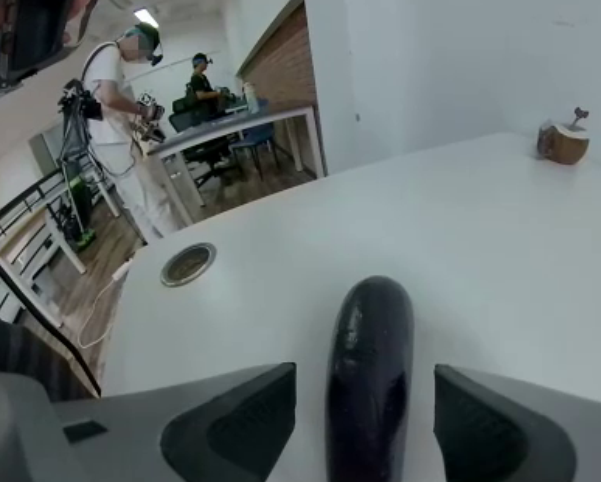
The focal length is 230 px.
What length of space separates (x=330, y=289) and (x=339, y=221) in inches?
3.88

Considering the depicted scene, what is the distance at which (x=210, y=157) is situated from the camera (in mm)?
3169

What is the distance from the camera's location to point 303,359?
0.143 m

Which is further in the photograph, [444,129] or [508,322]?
[444,129]

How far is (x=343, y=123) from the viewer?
980mm

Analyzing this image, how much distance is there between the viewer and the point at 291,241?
251mm

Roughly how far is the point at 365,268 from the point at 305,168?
2.694 m

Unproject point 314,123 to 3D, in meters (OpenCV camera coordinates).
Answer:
(0.084, -0.967, 1.841)

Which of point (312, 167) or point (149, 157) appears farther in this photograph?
point (312, 167)

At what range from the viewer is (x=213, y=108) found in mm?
3370

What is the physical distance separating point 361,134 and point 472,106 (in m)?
0.446

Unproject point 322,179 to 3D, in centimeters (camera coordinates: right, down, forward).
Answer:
(3.2, -9.6, 36.2)

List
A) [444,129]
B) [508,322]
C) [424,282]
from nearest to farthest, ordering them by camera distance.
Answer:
[508,322], [424,282], [444,129]

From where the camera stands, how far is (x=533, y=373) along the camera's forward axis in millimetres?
82

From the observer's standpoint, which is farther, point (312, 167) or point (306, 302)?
point (312, 167)

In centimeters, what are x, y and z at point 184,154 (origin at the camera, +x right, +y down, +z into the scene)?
(-150.2, -107.5, 288.3)

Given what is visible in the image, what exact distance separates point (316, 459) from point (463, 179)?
354 mm

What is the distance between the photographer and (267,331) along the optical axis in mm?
169

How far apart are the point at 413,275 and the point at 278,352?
119 mm

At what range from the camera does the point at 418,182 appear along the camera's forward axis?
292mm

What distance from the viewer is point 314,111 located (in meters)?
1.790

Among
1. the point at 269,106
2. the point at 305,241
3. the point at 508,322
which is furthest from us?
the point at 269,106

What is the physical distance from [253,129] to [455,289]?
309.7 cm
